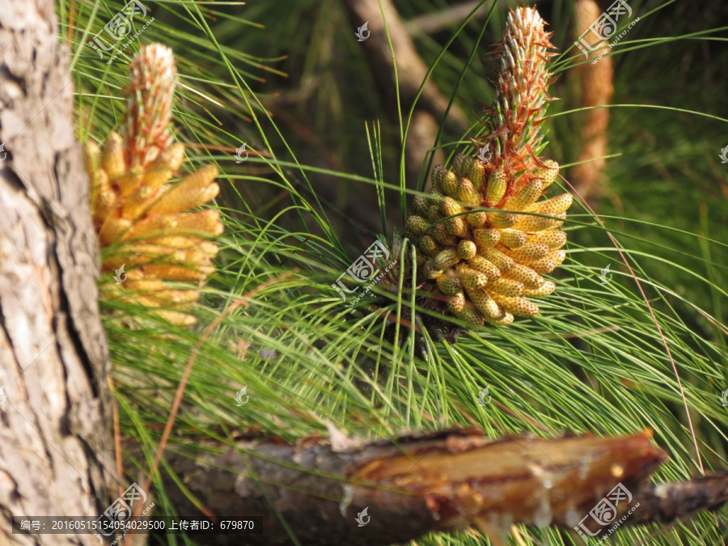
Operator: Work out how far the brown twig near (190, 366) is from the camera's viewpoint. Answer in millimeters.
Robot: 259
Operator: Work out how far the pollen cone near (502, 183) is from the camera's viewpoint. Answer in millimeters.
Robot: 325
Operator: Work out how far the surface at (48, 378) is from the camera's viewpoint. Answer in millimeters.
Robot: 254
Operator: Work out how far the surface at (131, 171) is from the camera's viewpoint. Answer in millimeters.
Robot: 277
